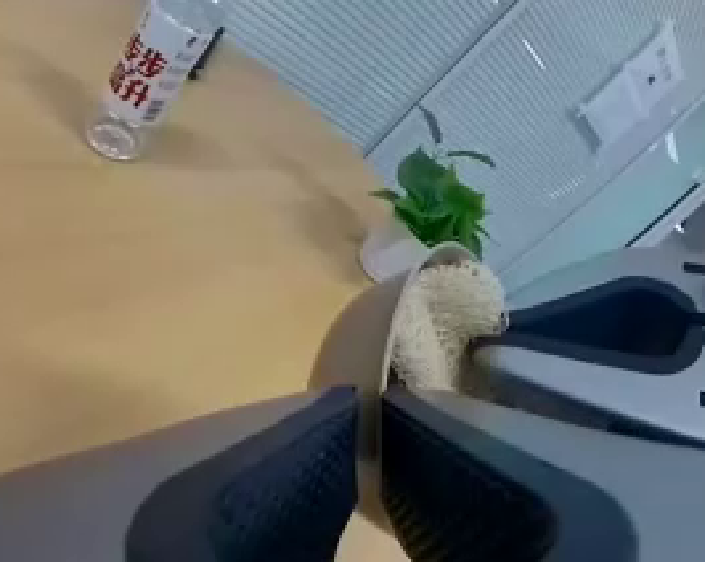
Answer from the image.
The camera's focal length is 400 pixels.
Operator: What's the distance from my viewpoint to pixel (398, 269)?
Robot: 20.9 inches
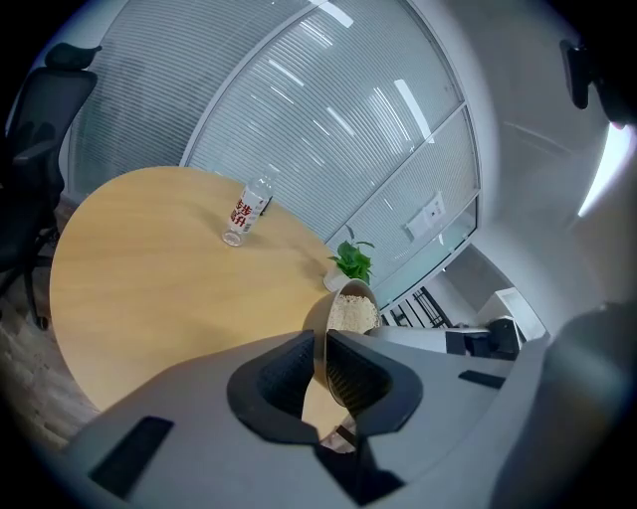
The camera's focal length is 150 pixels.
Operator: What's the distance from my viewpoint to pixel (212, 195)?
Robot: 18.3 inches
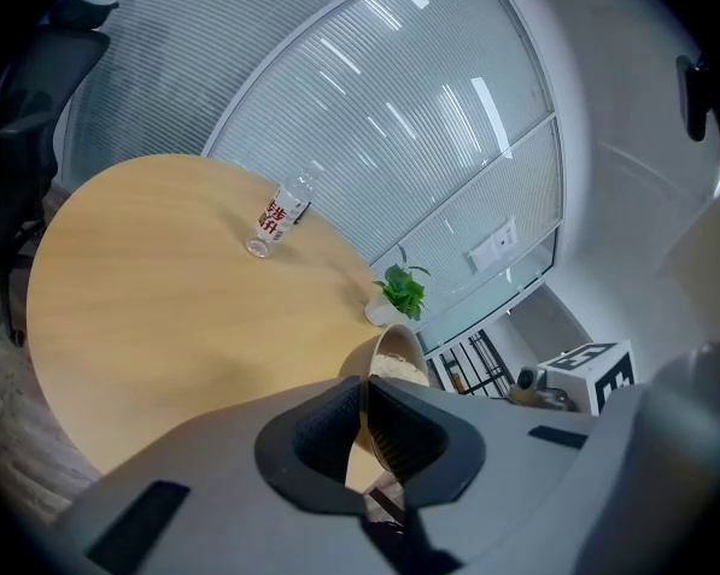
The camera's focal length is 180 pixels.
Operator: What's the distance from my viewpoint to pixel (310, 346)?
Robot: 13.0 inches
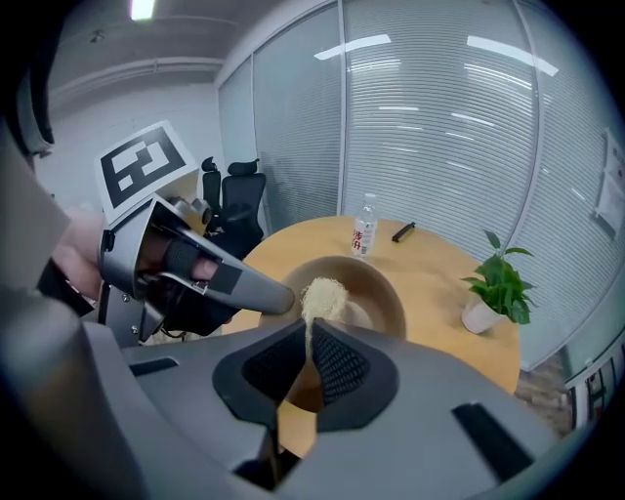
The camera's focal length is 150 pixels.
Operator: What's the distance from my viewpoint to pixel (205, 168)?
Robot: 56.2 inches
